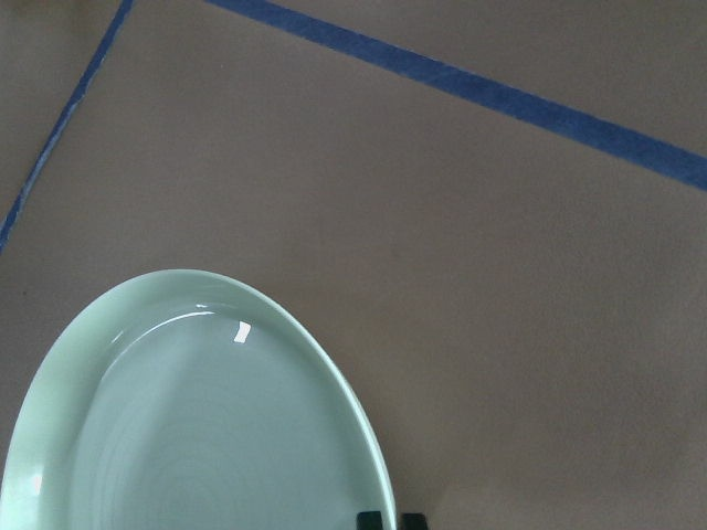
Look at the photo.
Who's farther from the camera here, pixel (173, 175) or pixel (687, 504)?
pixel (173, 175)

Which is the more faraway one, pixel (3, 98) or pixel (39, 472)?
pixel (3, 98)

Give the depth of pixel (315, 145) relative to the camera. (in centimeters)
~21.1 centimeters

